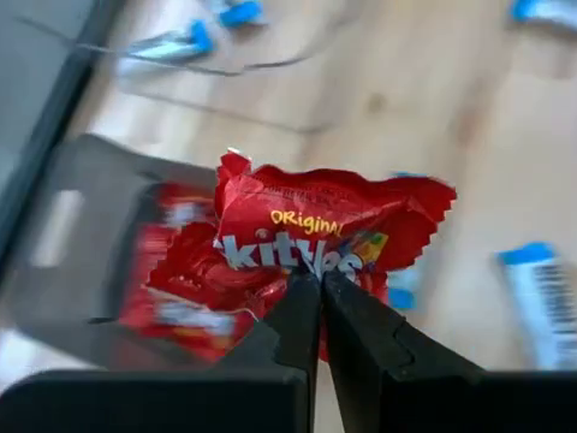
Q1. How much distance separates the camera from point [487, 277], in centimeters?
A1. 25.9 centimeters

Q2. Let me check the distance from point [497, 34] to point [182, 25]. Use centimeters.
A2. 27.6 centimeters

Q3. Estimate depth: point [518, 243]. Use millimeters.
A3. 260 millimeters

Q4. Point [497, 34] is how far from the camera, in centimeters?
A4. 29.7 centimeters

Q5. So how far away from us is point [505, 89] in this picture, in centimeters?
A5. 28.6 centimeters

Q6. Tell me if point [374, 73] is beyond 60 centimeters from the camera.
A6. no

